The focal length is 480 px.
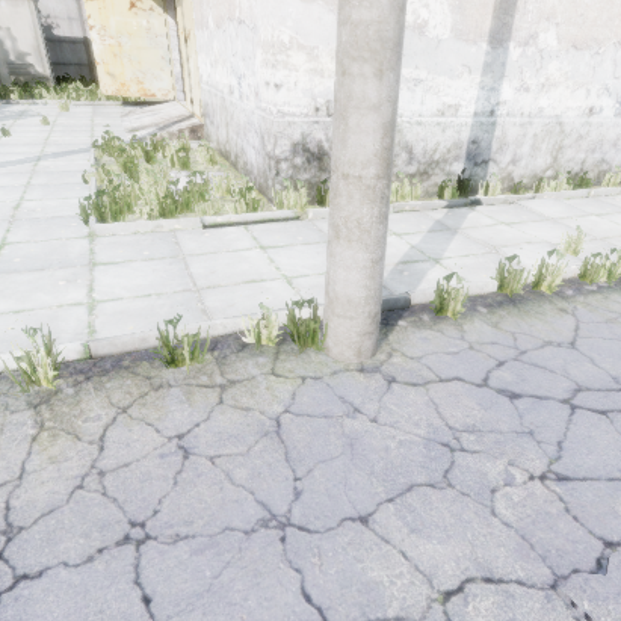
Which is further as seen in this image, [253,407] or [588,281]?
[588,281]

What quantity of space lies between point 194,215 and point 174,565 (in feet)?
19.5

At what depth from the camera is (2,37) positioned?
21.5 metres

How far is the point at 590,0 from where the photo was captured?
27.4ft

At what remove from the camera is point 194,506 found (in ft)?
9.04

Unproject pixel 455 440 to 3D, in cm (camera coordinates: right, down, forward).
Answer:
(101, 91, 323)

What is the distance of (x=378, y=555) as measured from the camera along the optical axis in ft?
8.07

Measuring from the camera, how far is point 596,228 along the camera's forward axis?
7.60 meters

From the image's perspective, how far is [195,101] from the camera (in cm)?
1382

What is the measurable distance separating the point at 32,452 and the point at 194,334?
4.37 ft

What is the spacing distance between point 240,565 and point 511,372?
270cm

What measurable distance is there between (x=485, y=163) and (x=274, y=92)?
4235mm

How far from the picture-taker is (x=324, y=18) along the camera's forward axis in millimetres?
7104

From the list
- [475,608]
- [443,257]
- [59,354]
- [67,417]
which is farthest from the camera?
[443,257]

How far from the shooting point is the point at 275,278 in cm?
559

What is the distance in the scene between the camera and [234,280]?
5.54 metres

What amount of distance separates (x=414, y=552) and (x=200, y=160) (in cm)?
1001

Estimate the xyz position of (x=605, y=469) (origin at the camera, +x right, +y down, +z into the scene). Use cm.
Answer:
(195, 105, 299)

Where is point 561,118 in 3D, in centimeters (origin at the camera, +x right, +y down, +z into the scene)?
(486, -367, 921)

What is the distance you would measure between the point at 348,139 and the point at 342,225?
1.95ft

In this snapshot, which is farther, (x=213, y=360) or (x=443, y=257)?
(x=443, y=257)

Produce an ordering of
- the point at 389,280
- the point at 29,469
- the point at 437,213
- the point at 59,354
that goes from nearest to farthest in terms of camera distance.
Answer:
the point at 29,469, the point at 59,354, the point at 389,280, the point at 437,213

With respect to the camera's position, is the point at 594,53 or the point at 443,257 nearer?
the point at 443,257
